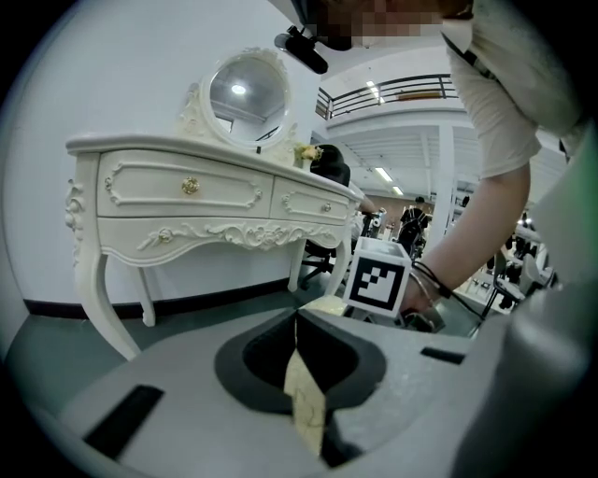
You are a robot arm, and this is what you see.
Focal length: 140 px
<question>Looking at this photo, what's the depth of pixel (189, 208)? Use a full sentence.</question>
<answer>The estimated depth of pixel (189, 208) from the camera is 23.9 centimetres.</answer>
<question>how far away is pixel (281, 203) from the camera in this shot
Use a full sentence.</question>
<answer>The range from the camera to pixel (281, 203) is 40.3 centimetres.</answer>
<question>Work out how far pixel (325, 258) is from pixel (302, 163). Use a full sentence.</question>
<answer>distance from pixel (325, 258) to pixel (302, 163) is roughly 88.9 centimetres</answer>
